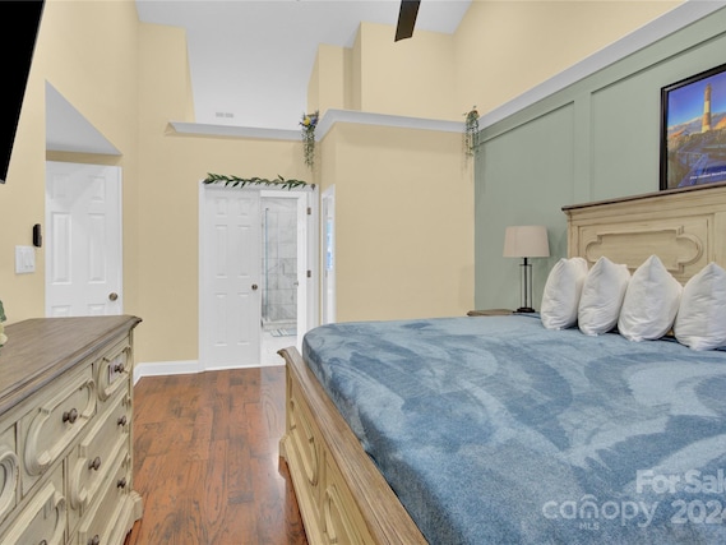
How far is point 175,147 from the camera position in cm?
436

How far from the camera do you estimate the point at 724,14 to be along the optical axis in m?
2.19

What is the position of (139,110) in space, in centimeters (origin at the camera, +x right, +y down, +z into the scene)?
(-234, -170, 423)

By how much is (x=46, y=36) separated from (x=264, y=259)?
5484 millimetres

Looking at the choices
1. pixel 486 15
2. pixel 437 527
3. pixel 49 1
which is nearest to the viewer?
pixel 437 527

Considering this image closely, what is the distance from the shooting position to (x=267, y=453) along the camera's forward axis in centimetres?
257

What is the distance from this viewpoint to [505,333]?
2.07m

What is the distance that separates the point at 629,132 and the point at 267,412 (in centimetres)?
331

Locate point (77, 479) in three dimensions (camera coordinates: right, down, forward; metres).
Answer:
(-0.86, 0.62, 1.22)

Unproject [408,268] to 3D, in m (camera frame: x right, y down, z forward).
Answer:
(0.49, -0.04, 4.32)

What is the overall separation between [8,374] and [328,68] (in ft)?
16.0

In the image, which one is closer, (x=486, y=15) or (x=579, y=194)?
(x=579, y=194)

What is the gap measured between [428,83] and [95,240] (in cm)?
392

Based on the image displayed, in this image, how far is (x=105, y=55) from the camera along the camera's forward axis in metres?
3.09

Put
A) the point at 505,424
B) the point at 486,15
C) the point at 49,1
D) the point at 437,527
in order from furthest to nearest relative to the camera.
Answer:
the point at 486,15
the point at 49,1
the point at 505,424
the point at 437,527

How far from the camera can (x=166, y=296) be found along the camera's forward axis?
4.35 metres

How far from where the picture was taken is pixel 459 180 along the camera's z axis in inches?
174

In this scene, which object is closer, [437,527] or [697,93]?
[437,527]

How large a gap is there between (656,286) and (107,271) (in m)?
4.20

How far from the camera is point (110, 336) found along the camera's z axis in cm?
147

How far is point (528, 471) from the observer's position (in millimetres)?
755

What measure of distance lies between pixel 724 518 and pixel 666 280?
5.43ft

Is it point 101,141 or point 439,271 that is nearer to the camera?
point 101,141
